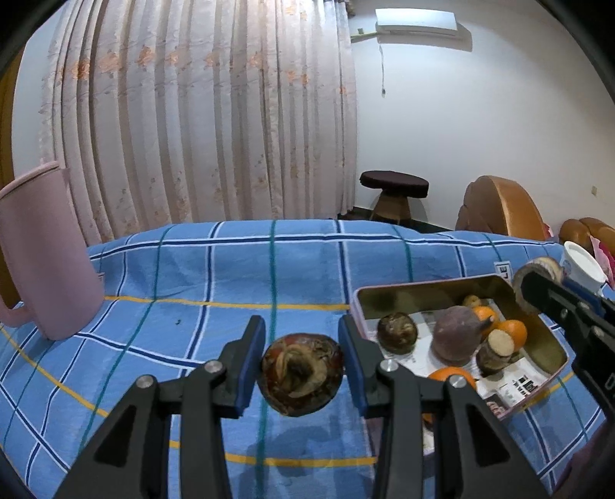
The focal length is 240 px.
[request] Point (285, 101) vs point (353, 96): is the first one farther from the camera? Reply YES or NO.
[reply] NO
[request] Estimate the camera's range to point (183, 332). In centimeters, please.
[reply] approximately 21.6 centimeters
[request] need distance point (285, 101) to point (183, 332)
In centimeters, please.
[reply] approximately 149.0 centimeters
[request] Point (416, 304) — depth, in centimeters?
[reply] approximately 22.0 centimeters
